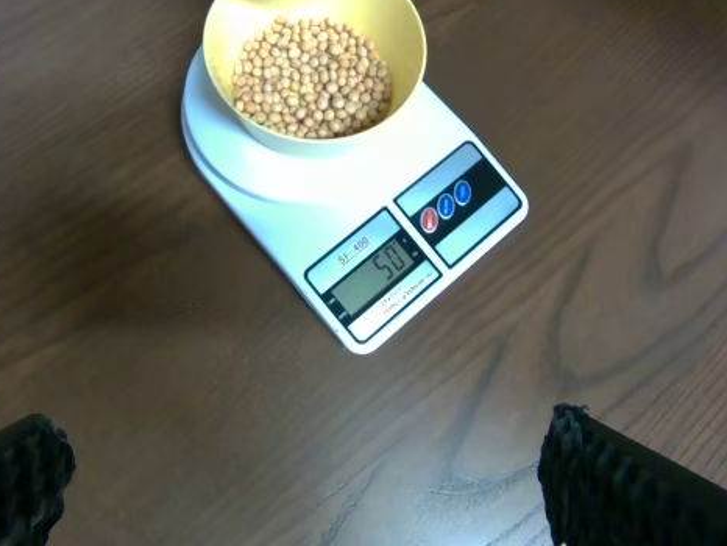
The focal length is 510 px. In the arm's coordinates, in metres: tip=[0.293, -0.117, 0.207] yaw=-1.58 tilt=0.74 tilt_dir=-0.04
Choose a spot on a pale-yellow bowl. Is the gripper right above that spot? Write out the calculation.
Pale-yellow bowl: at (378, 24)
Spot straight below the gripper: (296, 423)
Offset right in the image ≈ 0.045 m
Offset up in the image ≈ 0.228 m
Image right, in the arm's axes = (cos(yaw), sin(yaw)) = (cos(-1.58), sin(-1.58)) = (-0.009, -1.000)
Image up, in the arm's axes = (-sin(yaw), cos(yaw)) = (1.000, -0.009)
Move = offset right * image right + offset up * image up = 0.045 * (-0.009, -1.000) + 0.228 * (1.000, -0.009) = (0.228, -0.047) m
Goal = tip + move = (0.293, -0.117) + (0.228, -0.047) = (0.521, -0.164) m
Distance to move = sqrt(0.228^2 + (-0.047)^2) = 0.233 m
Lined up (within 0.02 m)? 0.233 >= 0.02, so no
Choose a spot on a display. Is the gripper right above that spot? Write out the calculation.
Display: at (383, 270)
Spot straight below the gripper: (296, 423)
Offset right in the image ≈ 0.050 m
Offset up in the image ≈ 0.089 m
Image right, in the arm's axes = (cos(yaw), sin(yaw)) = (cos(-1.58), sin(-1.58)) = (-0.009, -1.000)
Image up, in the arm's axes = (-sin(yaw), cos(yaw)) = (1.000, -0.009)
Move = offset right * image right + offset up * image up = 0.050 * (-0.009, -1.000) + 0.089 * (1.000, -0.009) = (0.089, -0.051) m
Goal = tip + move = (0.293, -0.117) + (0.089, -0.051) = (0.382, -0.168) m
Distance to move = sqrt(0.089^2 + (-0.051)^2) = 0.103 m
Lined up (within 0.02 m)? 0.103 >= 0.02, so no
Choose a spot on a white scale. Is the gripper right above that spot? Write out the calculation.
White scale: at (375, 219)
Spot straight below the gripper: (296, 423)
Offset right in the image ≈ 0.046 m
Offset up in the image ≈ 0.120 m
Image right, in the arm's axes = (cos(yaw), sin(yaw)) = (cos(-1.58), sin(-1.58)) = (-0.009, -1.000)
Image up, in the arm's axes = (-sin(yaw), cos(yaw)) = (1.000, -0.009)
Move = offset right * image right + offset up * image up = 0.046 * (-0.009, -1.000) + 0.120 * (1.000, -0.009) = (0.120, -0.047) m
Goal = tip + move = (0.293, -0.117) + (0.120, -0.047) = (0.413, -0.164) m
Distance to move = sqrt(0.120^2 + (-0.047)^2) = 0.129 m
Lined up (within 0.02 m)? 0.129 >= 0.02, so no
